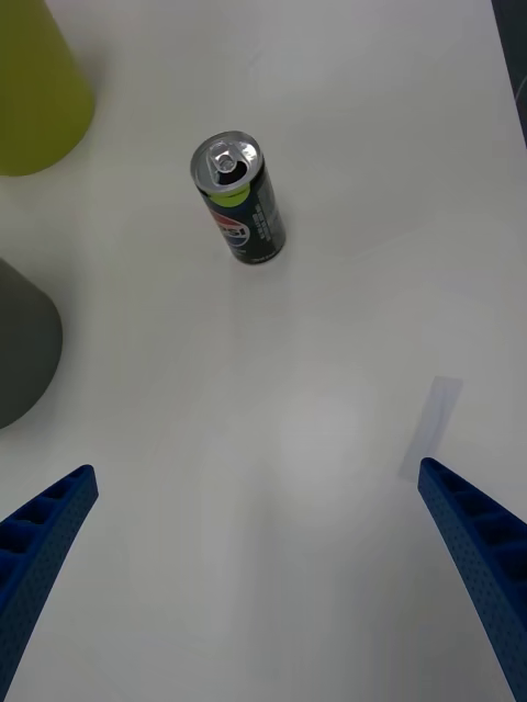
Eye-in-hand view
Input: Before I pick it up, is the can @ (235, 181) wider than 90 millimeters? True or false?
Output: False.
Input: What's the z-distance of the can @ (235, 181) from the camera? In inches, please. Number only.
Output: 11.6
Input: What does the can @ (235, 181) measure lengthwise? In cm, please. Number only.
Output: 10.9
